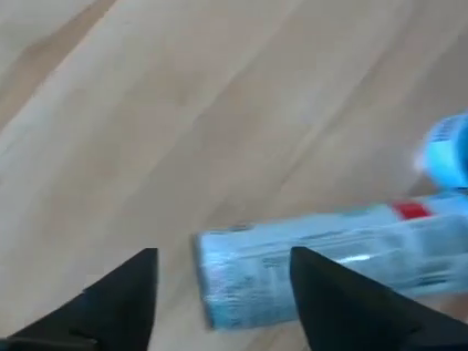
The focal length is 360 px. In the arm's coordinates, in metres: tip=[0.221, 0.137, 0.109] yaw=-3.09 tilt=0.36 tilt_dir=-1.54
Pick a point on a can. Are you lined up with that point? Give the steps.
Can: pixel (422, 243)
Spot straight below the gripper: (210, 234)
Gap right in the image ≈ 0.082 m
Gap up in the image ≈ 0.003 m
Image right, in the arm's axes = (cos(yaw), sin(yaw)) = (cos(-3.09), sin(-3.09)) = (-0.999, -0.052)
Image up, in the arm's axes = (-sin(yaw), cos(yaw)) = (0.052, -0.999)
Move = gap right × image right + gap up × image up = 0.082 × (-0.999, -0.052) + 0.003 × (0.052, -0.999) = (-0.082, -0.007) m
Target = tip + move = (0.221, 0.137) + (-0.082, -0.007) = (0.139, 0.130) m
Distance to move = √((-0.082)² + (-0.007)²) = 0.082 m
Lined up (within 0.02 m)? 0.082 ≥ 0.02, so no
